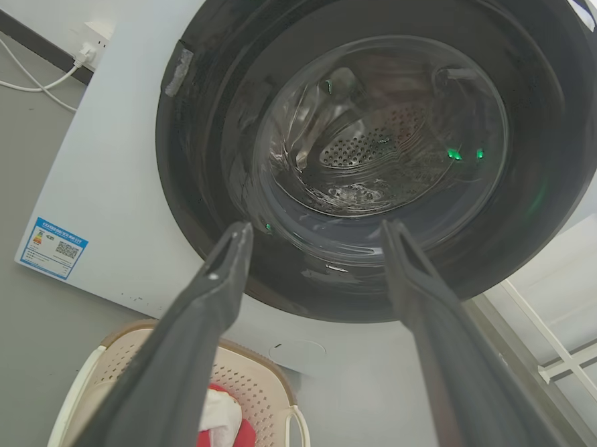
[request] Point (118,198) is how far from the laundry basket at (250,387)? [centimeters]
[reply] Looks like 36.3 centimeters.
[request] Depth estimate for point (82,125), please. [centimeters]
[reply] The camera is 37.6 centimeters from point (82,125).
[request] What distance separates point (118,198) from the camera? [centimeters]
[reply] Around 43.7 centimeters.
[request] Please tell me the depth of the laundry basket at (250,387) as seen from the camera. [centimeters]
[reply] Estimated at 56.0 centimeters.
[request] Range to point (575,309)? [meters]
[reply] Looks like 2.546 meters.
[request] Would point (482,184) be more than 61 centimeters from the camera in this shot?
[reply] no
